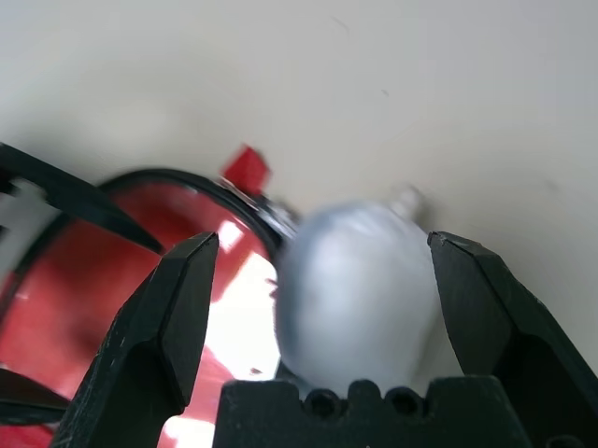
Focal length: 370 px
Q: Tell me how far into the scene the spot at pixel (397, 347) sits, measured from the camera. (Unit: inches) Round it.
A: 6 inches
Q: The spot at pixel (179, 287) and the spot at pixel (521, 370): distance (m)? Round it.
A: 0.08 meters
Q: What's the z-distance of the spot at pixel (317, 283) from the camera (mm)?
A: 160 millimeters
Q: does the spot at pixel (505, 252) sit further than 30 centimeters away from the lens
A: Nope
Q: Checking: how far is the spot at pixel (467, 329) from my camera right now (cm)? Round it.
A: 10 centimeters
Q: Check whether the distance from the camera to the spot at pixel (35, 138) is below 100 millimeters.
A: Nope
